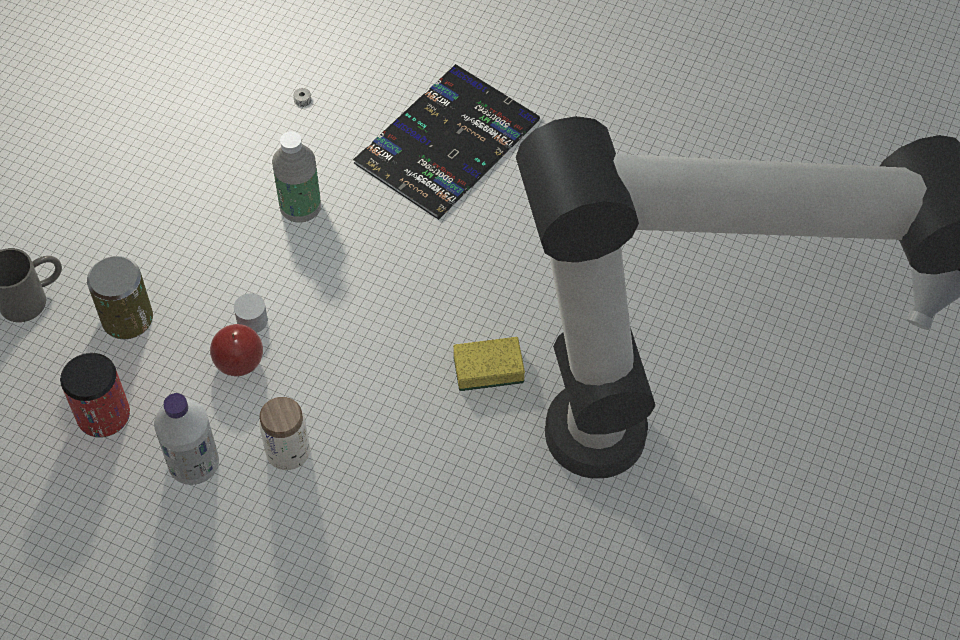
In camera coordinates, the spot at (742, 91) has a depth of 2.52 m.
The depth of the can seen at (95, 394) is 2.09 m.
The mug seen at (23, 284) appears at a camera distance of 2.22 m.
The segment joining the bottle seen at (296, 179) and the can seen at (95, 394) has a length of 0.43 m.
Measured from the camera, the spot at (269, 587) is 2.07 m away.
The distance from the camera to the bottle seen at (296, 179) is 2.29 m.
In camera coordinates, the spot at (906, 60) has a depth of 2.56 m.
